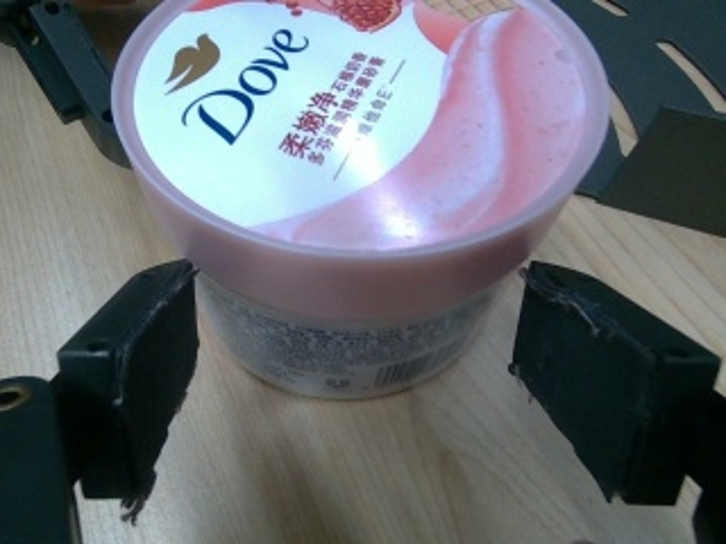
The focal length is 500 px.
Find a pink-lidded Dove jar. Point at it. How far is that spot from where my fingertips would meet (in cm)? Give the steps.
Where the fingertips would meet: at (346, 300), depth ≈ 11.2 cm
Pink-lidded Dove jar: at (364, 134), depth ≈ 8.9 cm
Forward = object depth - fingertip depth = 8.9 - 11.2 = -2.3 cm
Right of the fingertips ≈ 0.1 cm
Down from the fingertips ≈ -3.1 cm
Straight-line distance = sqrt(forward^2 + right^2 + down^2) = sqrt((-2.3)^2 + 0.1^2 + (-3.1)^2) = 3.9 cm
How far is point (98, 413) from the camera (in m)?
0.067
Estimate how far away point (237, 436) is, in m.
0.128
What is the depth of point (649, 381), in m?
0.065
